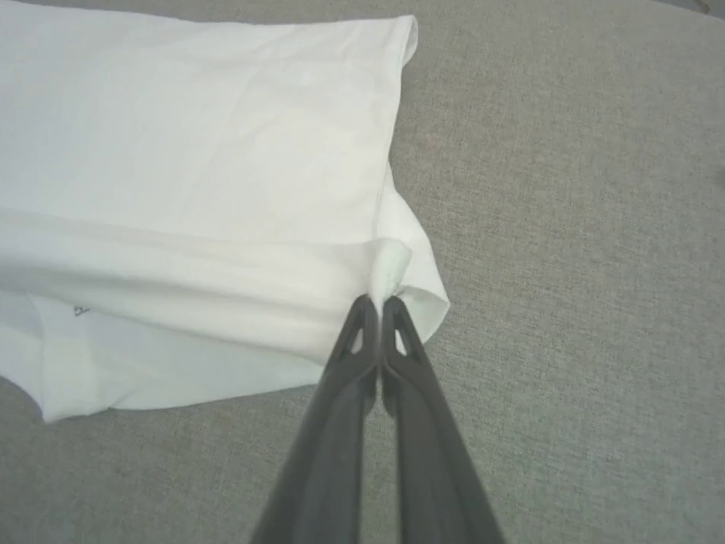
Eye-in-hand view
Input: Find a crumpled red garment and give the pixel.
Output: not in this picture
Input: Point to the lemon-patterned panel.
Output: lemon-patterned panel not visible
